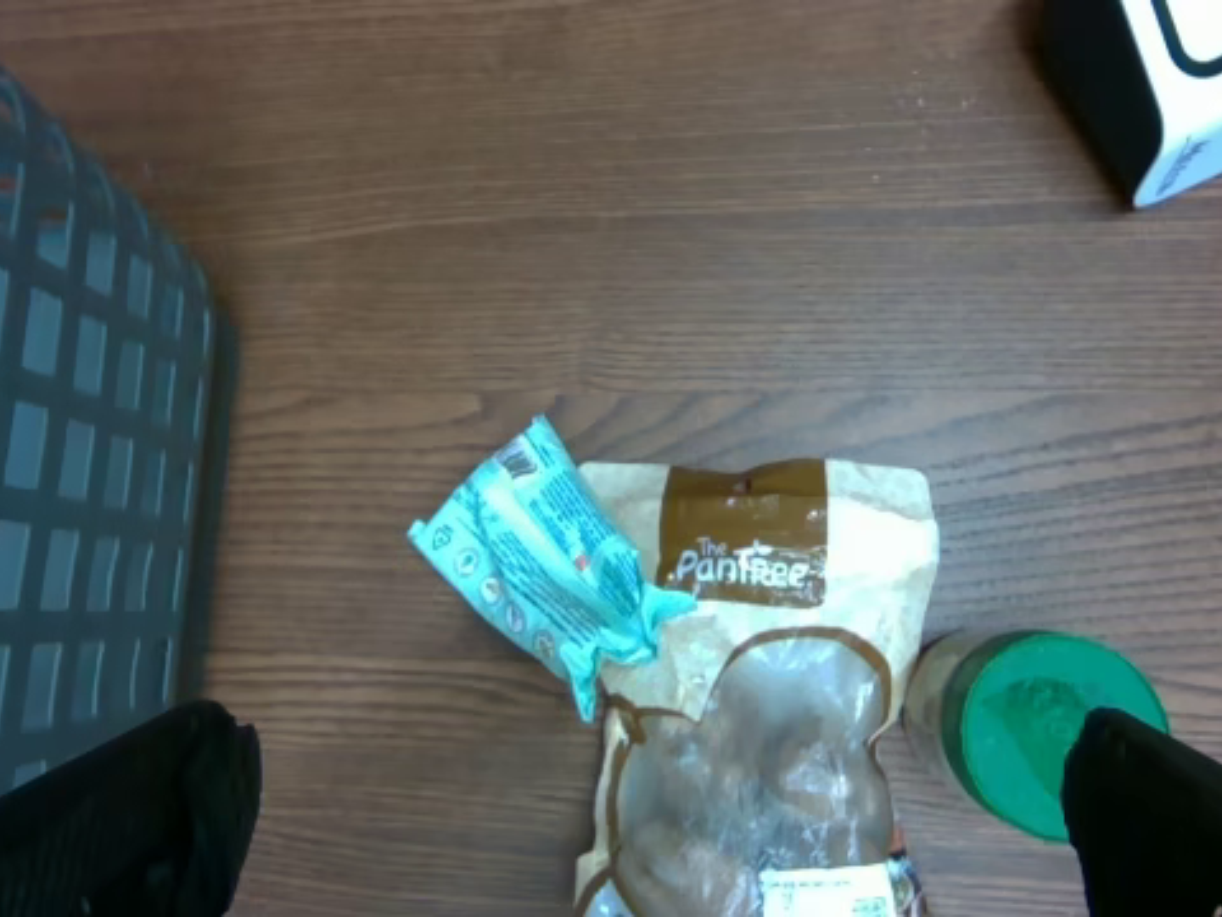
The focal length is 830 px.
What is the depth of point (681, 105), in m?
0.41
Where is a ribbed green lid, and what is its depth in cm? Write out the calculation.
Pixel: (1034, 676)
Edge pixels: (973, 795), (1108, 650)
Apparent span = √((1108 − 973)² + (795 − 650)²) = 198 px
Real span ≈ 6.4 cm
Distance from the camera = focal length × real span ÷ apparent span = 830 × 6.4 ÷ 198 = 26.8 cm
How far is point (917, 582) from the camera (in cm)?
33.4
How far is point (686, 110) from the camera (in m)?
0.41
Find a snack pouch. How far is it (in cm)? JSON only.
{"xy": [747, 824], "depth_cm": 30.9}
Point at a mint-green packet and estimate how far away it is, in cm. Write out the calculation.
Pixel: (520, 538)
Edge pixels: (497, 627), (611, 525)
Apparent span = √((611 − 497)² + (627 − 525)²) = 153 px
Real span ≈ 6.0 cm
Distance from the camera = focal length × real span ÷ apparent span = 830 × 6.0 ÷ 153 = 32.5 cm
